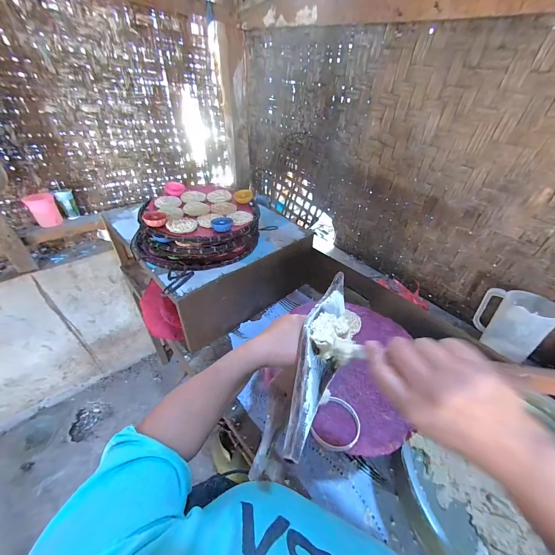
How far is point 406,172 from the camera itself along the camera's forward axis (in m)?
0.770

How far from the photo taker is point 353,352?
27.8 centimetres

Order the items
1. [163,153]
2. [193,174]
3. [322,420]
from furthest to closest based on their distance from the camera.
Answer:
[193,174] > [163,153] > [322,420]

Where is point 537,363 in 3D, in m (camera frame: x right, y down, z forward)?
(0.701, 0.231, 0.685)

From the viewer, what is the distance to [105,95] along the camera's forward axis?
99.3cm

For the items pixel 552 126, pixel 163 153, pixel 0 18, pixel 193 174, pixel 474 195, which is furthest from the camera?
pixel 193 174

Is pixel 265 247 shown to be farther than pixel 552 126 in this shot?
Yes

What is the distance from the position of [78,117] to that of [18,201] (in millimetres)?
397

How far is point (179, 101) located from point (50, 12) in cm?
44.4

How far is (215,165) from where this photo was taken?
1383mm

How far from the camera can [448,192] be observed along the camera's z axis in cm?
70.6

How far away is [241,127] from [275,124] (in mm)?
210

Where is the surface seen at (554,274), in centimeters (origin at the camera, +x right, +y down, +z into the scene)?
(66.3, -0.8, 60.9)

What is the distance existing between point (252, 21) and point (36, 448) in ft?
6.817

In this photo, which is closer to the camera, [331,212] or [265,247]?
[265,247]

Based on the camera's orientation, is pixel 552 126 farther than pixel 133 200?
No

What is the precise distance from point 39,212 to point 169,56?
808 mm

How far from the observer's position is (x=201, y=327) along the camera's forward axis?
2.467 ft

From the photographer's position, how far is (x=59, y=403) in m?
1.311

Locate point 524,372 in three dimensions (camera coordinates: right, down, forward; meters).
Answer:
(0.173, 0.066, 0.178)

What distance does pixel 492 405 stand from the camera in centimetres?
18.4

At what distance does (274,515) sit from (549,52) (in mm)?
886

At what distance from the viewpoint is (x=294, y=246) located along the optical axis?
2.854 feet
